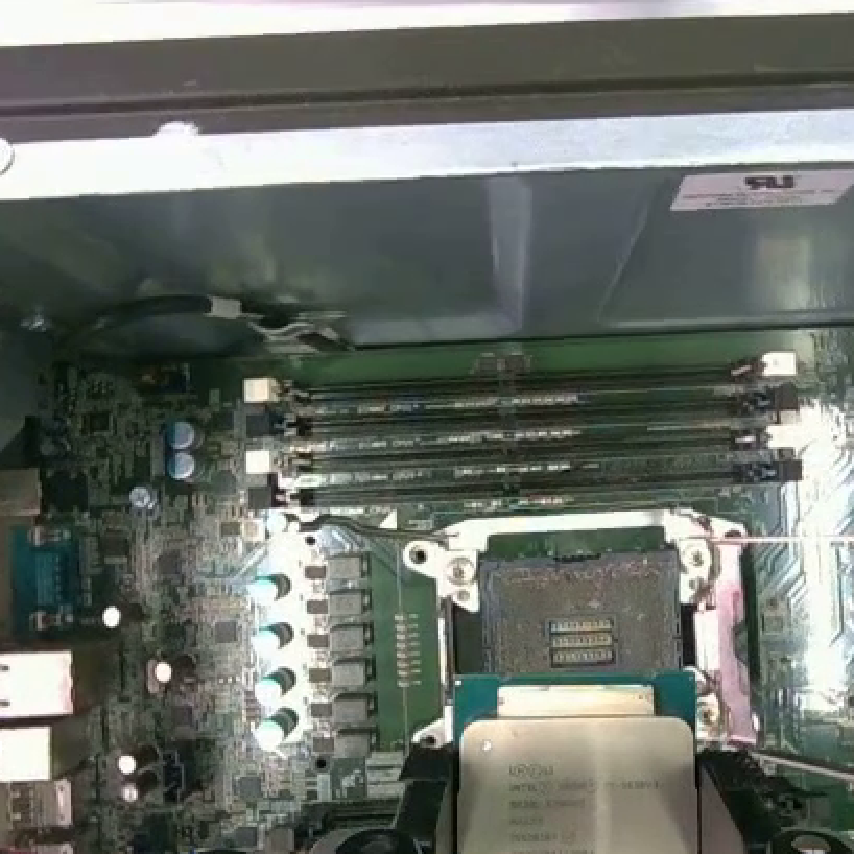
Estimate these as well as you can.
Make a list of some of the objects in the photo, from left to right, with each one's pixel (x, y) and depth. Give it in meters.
- black cable: [170, 305], 0.194 m
- metal CPU socket: [606, 612], 0.246 m
- black memory slot: [635, 427], 0.249 m

